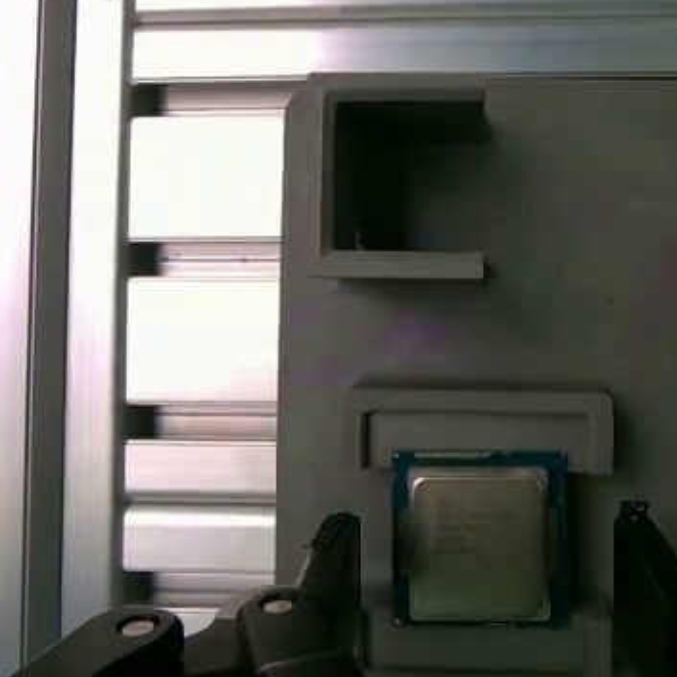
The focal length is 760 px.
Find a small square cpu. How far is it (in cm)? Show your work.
Position in the image: (480, 524)
Edge pixels: (480, 453), (480, 624)
Size in the image = 624 − 453 = 171 px
Real size ≈ 3.5 cm
Depth = focal length × real size ÷ size in the image = 760 × 3.5 ÷ 171 = 15.6 cm
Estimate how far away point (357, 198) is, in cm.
16.1
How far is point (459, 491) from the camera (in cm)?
16.0
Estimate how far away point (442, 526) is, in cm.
16.0
